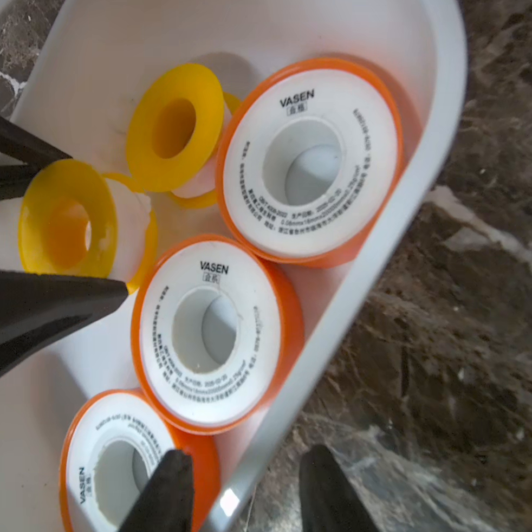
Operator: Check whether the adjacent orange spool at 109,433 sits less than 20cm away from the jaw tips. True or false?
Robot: True.
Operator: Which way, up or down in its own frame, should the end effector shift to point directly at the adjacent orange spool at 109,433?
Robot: Down.
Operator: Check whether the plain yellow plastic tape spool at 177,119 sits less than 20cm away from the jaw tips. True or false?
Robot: True.
